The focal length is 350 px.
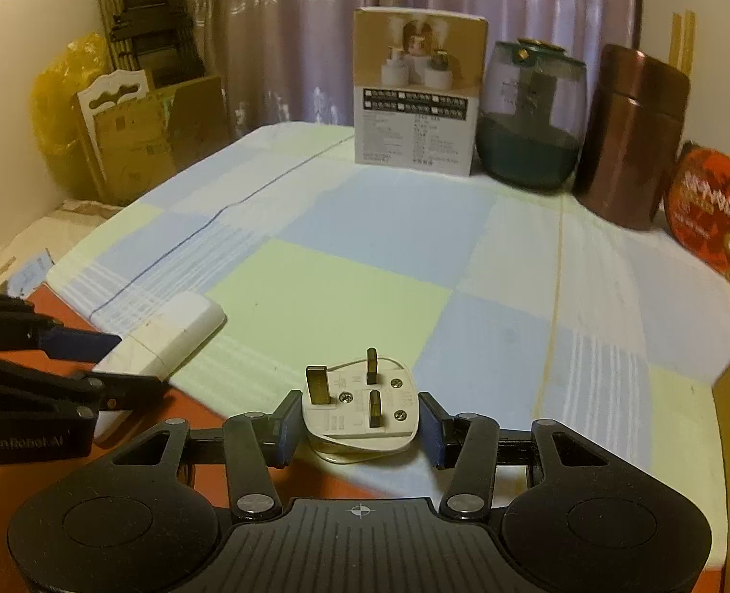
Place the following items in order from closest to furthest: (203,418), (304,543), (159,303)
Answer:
(304,543)
(203,418)
(159,303)

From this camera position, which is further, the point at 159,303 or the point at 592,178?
the point at 592,178

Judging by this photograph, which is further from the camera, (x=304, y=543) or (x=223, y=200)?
(x=223, y=200)

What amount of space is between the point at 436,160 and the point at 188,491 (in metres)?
0.39

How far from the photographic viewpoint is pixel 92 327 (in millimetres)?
210

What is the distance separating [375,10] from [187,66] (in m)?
1.66

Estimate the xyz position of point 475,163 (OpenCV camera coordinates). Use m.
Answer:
(0.136, -0.164, 0.408)

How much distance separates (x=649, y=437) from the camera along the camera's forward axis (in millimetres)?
145

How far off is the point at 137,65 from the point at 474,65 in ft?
5.17

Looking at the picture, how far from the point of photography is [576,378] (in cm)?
17.9

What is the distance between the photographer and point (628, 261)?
27.0 centimetres

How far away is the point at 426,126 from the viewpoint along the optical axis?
0.35 meters

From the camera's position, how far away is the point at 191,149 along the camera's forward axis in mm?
921

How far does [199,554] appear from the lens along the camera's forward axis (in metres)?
0.04

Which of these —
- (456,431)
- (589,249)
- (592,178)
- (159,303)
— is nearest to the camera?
(456,431)

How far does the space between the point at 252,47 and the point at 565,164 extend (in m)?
1.49

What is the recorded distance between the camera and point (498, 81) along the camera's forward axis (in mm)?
305

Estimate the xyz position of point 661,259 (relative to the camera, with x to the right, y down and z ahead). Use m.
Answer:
(0.305, -0.043, 0.276)

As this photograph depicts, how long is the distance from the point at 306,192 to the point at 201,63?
5.525 feet

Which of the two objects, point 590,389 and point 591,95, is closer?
point 590,389

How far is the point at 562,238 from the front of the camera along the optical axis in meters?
0.29

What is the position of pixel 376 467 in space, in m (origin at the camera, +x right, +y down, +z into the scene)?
(0.005, 0.075, 0.146)

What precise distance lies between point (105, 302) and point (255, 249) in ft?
0.43
